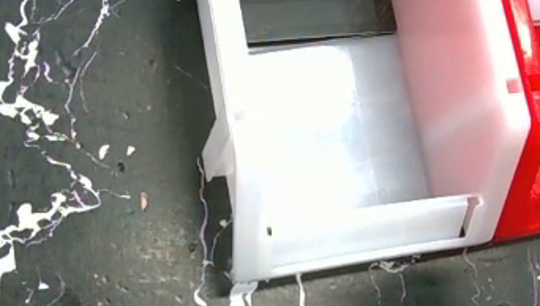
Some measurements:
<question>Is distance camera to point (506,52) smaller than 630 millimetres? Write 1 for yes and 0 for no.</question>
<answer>1</answer>
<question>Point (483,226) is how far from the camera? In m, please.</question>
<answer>approximately 0.299 metres</answer>
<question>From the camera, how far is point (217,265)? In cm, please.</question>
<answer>approximately 30.7 centimetres</answer>
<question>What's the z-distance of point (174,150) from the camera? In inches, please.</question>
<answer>approximately 12.5 inches</answer>
